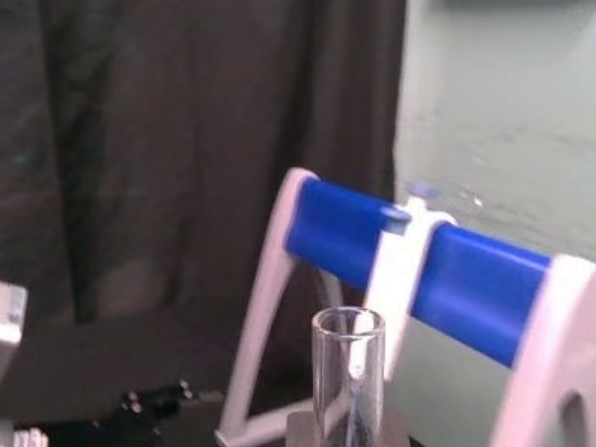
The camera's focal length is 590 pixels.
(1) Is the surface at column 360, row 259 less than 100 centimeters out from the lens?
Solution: yes
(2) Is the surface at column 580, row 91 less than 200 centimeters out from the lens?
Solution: yes
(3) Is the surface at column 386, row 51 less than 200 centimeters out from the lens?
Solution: yes
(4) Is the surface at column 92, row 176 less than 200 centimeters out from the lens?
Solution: yes
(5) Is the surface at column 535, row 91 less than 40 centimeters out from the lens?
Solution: no
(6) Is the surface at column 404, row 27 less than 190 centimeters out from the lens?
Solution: yes
